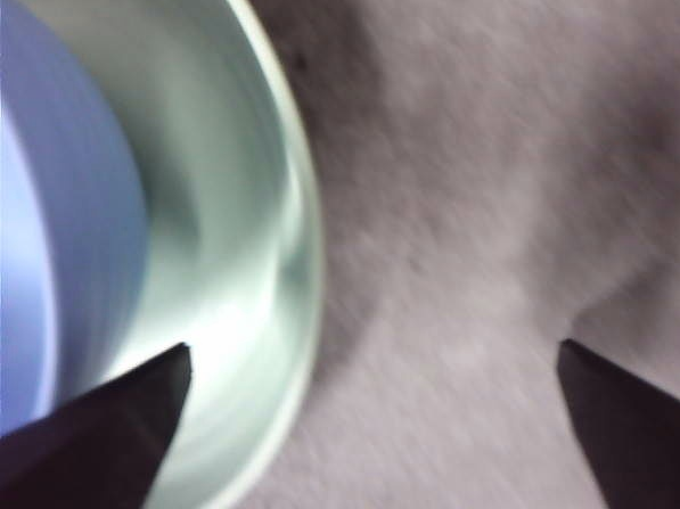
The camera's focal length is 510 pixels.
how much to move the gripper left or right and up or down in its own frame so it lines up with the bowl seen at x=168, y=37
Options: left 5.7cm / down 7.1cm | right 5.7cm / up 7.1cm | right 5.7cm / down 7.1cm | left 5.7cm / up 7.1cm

left 5.7cm / up 7.1cm

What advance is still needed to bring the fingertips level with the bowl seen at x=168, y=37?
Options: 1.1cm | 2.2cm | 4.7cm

4.7cm

